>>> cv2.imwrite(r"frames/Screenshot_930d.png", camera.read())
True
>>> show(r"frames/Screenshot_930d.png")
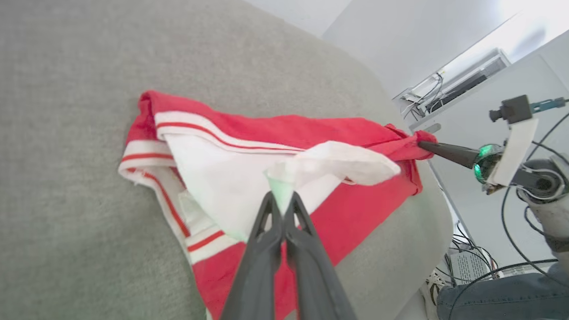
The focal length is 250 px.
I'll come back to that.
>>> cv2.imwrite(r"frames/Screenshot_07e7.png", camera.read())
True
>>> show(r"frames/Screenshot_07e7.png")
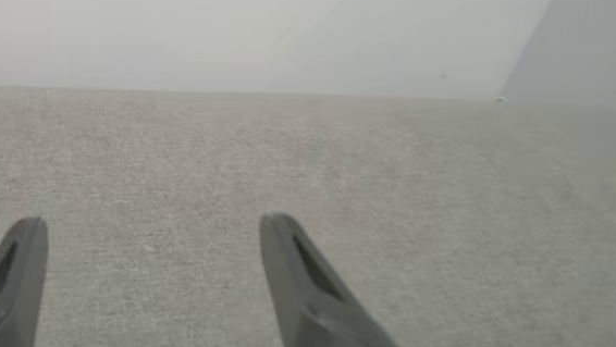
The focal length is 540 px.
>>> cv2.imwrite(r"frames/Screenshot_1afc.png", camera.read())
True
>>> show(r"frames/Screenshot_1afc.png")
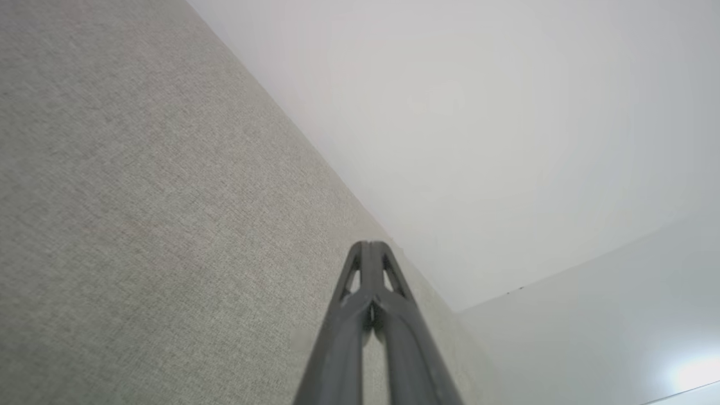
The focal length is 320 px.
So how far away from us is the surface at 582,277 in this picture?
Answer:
roughly 29.5 inches
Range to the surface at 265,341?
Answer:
roughly 8.0 inches
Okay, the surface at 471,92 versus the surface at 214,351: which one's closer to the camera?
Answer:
the surface at 214,351
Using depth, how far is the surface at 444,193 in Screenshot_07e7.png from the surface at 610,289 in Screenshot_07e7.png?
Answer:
roughly 3.3 inches
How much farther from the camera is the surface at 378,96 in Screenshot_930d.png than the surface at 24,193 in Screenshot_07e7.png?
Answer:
11.0 inches
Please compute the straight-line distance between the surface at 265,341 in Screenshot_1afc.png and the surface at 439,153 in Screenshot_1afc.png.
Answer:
roughly 19.0 inches
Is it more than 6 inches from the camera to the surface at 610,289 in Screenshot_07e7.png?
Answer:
yes
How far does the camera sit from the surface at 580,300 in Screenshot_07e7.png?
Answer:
roughly 11.0 inches
